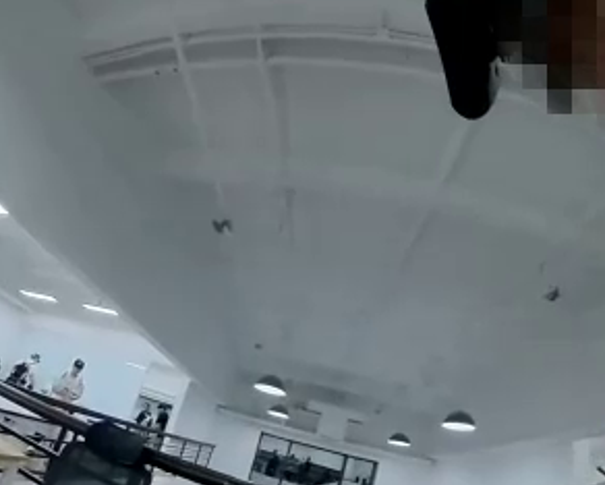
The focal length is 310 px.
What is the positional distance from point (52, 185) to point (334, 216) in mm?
2705

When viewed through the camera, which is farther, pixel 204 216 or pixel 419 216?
pixel 204 216

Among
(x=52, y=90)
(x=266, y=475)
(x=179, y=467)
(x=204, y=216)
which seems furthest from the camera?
(x=266, y=475)

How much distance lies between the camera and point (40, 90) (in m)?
1.80

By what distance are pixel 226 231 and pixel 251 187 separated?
776 mm

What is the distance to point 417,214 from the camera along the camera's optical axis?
3294 mm

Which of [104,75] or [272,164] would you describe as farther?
[272,164]

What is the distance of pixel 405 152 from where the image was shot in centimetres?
282.4

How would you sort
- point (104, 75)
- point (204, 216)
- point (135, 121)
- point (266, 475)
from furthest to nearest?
point (266, 475) > point (204, 216) > point (135, 121) > point (104, 75)

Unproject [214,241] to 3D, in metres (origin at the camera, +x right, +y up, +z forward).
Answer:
(-1.183, 0.046, 4.228)

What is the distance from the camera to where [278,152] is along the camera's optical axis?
305.2cm

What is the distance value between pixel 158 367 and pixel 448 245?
5.30 m

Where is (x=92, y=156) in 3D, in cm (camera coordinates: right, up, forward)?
(-173.2, 85.2, 239.5)

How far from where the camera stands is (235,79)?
2526 millimetres

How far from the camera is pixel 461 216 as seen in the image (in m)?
3.17

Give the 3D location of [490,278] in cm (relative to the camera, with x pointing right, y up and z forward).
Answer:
(224.3, -31.8, 365.1)

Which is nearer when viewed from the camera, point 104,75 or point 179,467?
point 179,467

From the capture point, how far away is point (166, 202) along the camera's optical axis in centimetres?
353.4

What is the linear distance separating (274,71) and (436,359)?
4.91 meters

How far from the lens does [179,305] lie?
163.13 inches

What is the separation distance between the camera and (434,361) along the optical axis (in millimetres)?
5204

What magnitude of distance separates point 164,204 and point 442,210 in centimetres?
294.8

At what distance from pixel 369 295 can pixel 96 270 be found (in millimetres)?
3473
